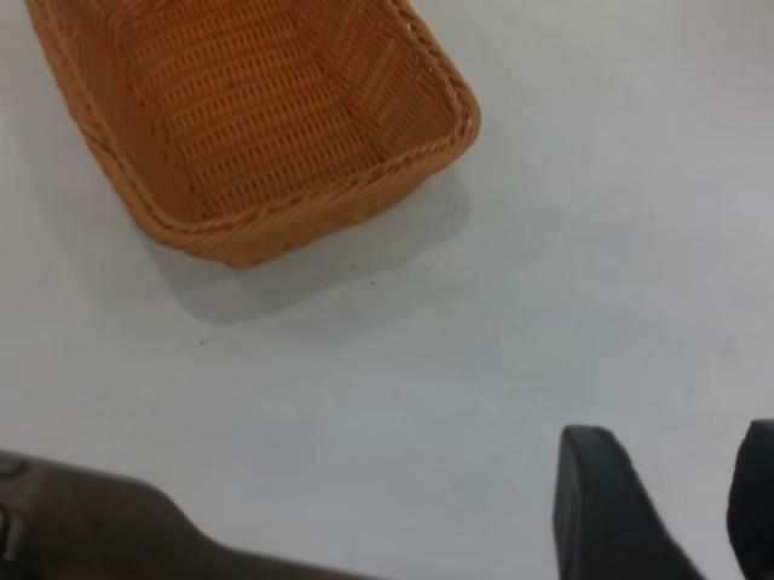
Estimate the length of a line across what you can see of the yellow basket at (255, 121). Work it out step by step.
Physical span: about 21.3 cm
Edge pixels: (82, 133), (478, 133)
Span in pixels = 478 - 82 = 396 px
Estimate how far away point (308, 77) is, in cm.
52.3
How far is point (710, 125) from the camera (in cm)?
52.8
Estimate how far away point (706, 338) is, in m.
0.455
